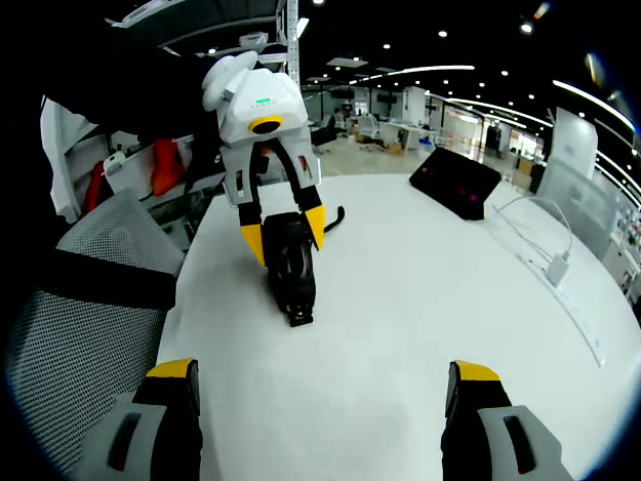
Out of the spot at pixel <481, 326> and the spot at pixel <489, 233>, which is closer in?
Answer:
the spot at pixel <481, 326>
Which is the far one, the spot at pixel <394, 324> or the spot at pixel <434, 228>?
Answer:
the spot at pixel <434, 228>
Could you check which is nearer to the camera, the spot at pixel <479, 287> or the spot at pixel <474, 112>?
Answer:
the spot at pixel <479, 287>
Tell me the distance between the spot at pixel <481, 326> and the spot at pixel <371, 194>.
Answer:
about 350 millimeters
